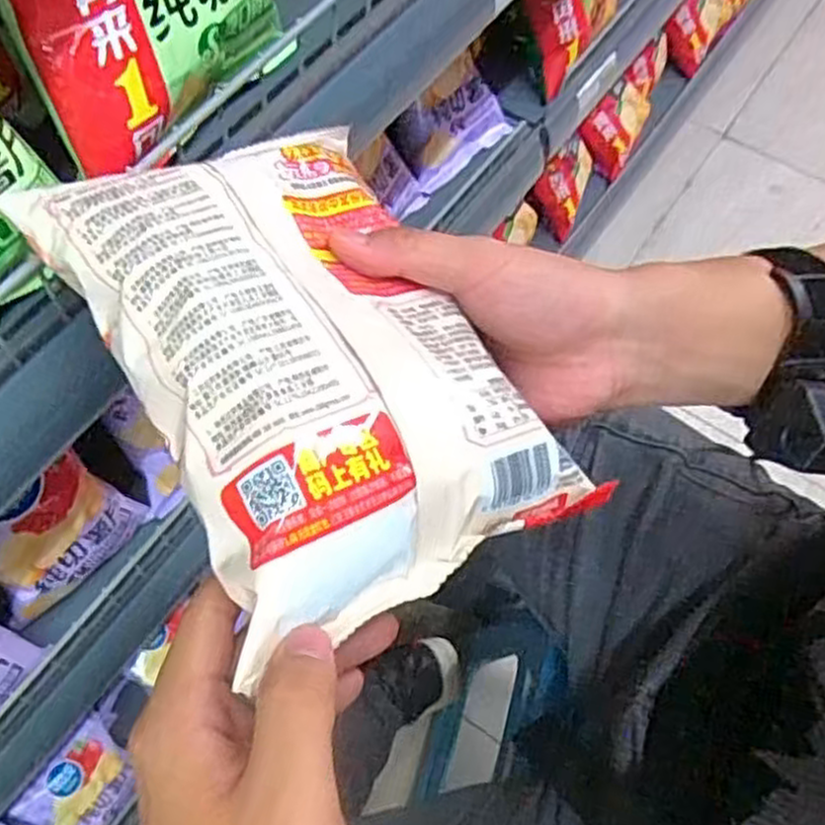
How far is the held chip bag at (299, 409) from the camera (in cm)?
30.0
